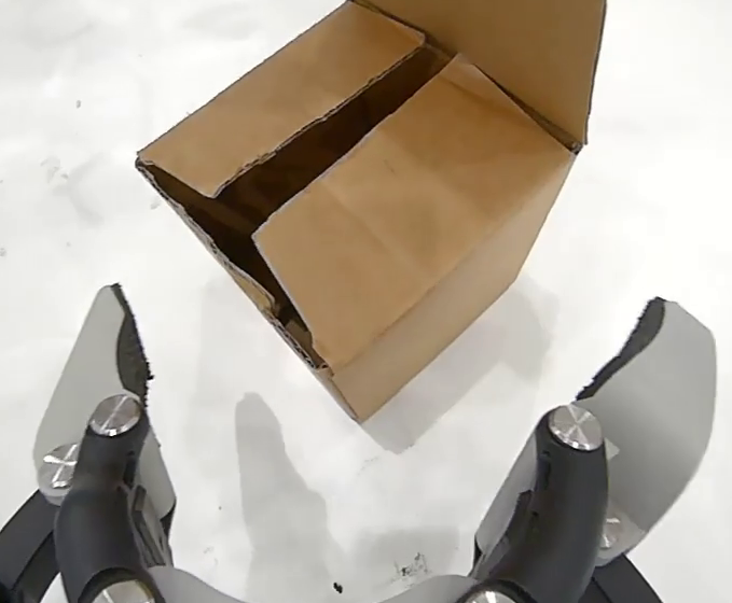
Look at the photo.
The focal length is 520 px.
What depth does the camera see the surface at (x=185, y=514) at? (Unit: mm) 181 mm
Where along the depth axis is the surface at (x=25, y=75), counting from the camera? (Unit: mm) 262 mm
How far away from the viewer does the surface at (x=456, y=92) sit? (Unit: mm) 118 mm
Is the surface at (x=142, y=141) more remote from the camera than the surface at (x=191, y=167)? yes
